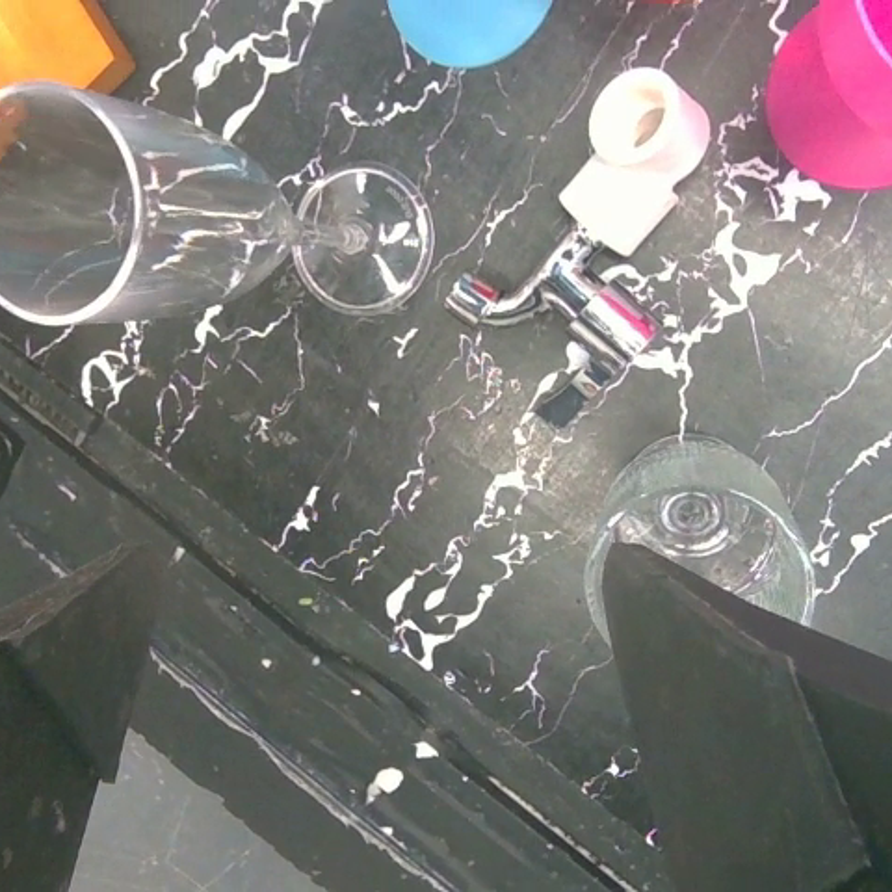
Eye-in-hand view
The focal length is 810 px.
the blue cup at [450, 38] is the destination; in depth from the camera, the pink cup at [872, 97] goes farther
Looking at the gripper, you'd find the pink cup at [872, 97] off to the right in this shot.
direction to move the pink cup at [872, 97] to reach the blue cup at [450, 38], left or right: left
